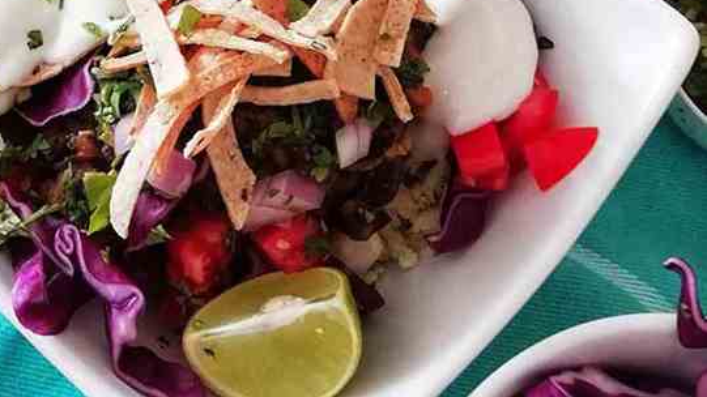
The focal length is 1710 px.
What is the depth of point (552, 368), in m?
0.429
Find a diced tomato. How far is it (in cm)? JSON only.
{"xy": [199, 252], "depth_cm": 45.7}
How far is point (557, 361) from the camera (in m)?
0.429
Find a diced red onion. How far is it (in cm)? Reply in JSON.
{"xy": [282, 199], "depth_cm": 46.0}
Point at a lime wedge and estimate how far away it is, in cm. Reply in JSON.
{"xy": [277, 341], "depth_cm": 45.1}
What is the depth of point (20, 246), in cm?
46.9
